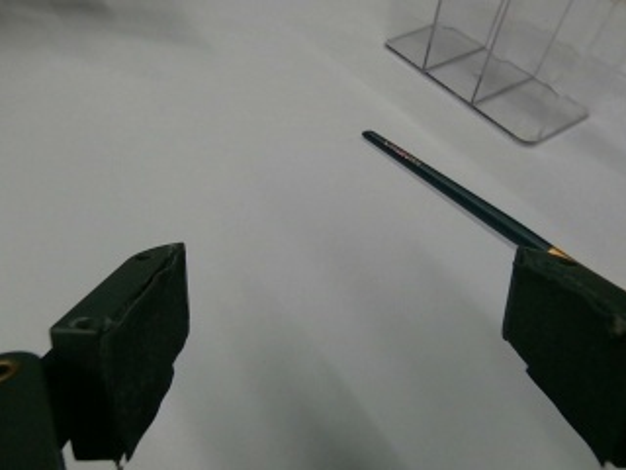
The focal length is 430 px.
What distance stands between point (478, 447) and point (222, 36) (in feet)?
0.964

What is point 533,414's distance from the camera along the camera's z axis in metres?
0.148

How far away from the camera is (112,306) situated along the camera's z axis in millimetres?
67

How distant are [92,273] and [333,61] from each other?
7.75 inches

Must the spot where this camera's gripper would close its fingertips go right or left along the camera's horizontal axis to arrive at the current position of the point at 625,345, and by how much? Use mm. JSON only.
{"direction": "right", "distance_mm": 41}

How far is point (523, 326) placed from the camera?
8.9 cm

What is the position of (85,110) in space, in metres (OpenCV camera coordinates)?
(-0.138, -0.075, 0.254)

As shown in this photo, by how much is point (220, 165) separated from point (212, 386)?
0.379 ft

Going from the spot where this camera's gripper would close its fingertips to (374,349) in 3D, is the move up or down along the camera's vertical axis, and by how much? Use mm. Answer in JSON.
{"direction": "down", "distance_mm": 37}

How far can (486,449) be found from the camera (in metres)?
0.141

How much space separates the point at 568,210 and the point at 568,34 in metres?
0.080

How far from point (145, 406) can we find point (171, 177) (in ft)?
0.533

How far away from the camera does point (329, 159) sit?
225 millimetres

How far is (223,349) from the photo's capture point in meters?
0.162

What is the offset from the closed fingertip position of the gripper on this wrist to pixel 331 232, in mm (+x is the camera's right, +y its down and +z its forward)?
(2, -8, 84)

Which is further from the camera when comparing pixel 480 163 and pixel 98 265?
pixel 480 163

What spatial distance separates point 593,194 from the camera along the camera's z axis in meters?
0.211

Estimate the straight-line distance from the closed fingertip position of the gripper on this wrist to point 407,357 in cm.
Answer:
6.8

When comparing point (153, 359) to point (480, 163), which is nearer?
point (153, 359)

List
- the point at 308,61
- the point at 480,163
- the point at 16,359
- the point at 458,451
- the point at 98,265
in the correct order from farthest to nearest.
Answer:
the point at 308,61, the point at 480,163, the point at 98,265, the point at 458,451, the point at 16,359

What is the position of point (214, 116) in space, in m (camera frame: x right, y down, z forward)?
(-0.058, -0.069, 0.248)

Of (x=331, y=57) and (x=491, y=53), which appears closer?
(x=491, y=53)

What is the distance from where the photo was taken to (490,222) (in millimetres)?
198

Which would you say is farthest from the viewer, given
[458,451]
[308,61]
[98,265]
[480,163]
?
[308,61]

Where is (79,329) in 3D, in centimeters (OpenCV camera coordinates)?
(-3.4, 1.4, 6.1)

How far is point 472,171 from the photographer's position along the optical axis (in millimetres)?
219

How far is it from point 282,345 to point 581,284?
11.0 centimetres
